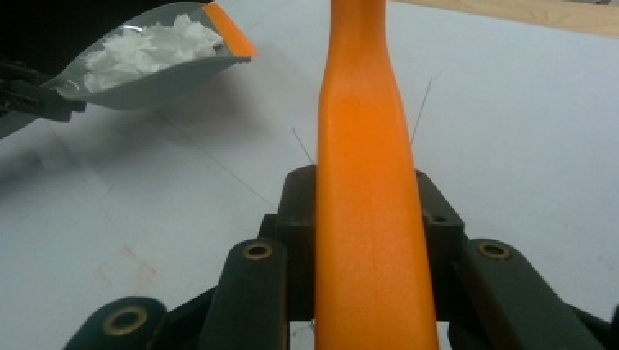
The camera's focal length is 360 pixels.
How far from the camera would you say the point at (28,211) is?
roughly 313mm
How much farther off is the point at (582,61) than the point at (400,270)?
roughly 210mm
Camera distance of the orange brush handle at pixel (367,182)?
roughly 80mm
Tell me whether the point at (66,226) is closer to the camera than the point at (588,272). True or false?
false
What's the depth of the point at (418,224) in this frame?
roughly 75mm
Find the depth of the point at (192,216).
roughly 264mm
